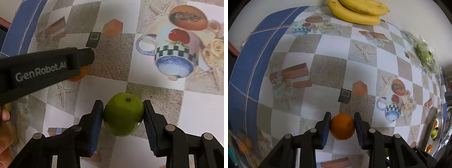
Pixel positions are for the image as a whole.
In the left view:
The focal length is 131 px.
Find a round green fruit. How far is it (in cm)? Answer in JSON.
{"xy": [122, 116], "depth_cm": 9.7}
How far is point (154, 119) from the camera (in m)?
0.085
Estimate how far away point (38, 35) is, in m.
0.241
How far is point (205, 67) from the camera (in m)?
0.126
